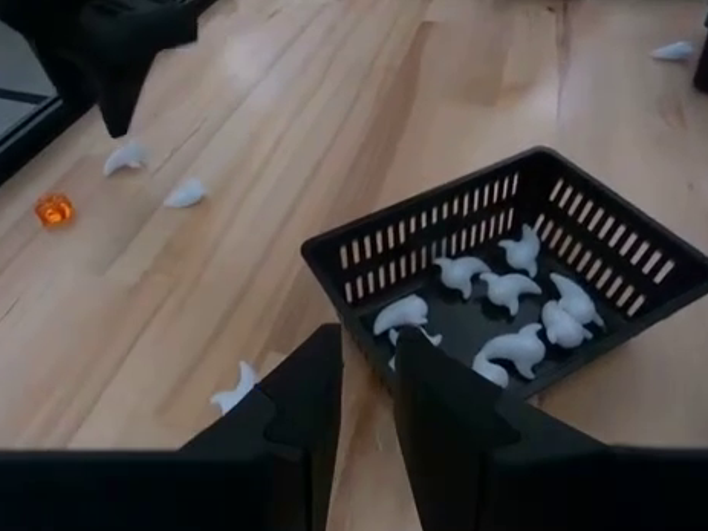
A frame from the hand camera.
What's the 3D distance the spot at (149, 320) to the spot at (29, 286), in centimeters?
8.7 centimeters
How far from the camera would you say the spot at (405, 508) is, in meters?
0.207 meters
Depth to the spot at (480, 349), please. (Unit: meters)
0.251 meters
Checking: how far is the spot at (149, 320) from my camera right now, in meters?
0.273 meters
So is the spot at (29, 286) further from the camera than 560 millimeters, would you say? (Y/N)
N
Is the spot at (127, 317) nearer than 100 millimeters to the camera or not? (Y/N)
N
